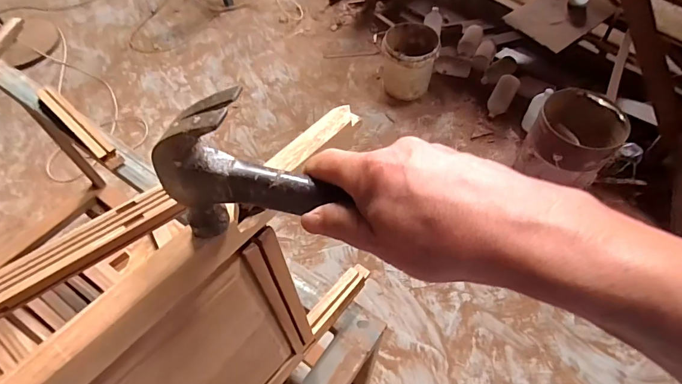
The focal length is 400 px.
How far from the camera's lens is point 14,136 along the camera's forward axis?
1.782 m

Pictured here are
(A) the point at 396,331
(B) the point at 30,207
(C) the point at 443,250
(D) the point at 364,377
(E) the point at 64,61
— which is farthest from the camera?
(E) the point at 64,61

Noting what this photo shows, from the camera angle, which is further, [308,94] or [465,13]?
[465,13]

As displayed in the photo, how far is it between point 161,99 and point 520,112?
159.1cm

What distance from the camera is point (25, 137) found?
178.4 centimetres

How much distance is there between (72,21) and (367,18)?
62.01 inches

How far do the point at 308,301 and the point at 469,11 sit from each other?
6.493 feet

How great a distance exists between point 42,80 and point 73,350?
2.238 m

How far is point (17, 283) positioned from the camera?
2.077 feet

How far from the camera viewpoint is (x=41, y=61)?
201.4 cm

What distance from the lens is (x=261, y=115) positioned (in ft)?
5.983

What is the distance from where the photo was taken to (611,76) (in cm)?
164.0

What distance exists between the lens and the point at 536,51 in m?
1.798

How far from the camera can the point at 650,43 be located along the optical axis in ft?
4.262

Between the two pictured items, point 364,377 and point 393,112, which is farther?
point 393,112

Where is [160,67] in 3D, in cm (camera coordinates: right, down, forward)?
(-87.6, -60.3, 199.0)

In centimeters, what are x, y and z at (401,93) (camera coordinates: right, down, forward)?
(27.9, -45.1, 184.2)

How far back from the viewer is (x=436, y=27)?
1871 mm

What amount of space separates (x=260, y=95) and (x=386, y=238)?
1.792m

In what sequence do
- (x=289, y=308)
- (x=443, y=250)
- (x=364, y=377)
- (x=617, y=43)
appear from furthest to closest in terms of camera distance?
(x=617, y=43)
(x=364, y=377)
(x=289, y=308)
(x=443, y=250)

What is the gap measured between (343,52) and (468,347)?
4.755 ft

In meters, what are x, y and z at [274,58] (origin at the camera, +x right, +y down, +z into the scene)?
(-0.329, -0.660, 2.018)
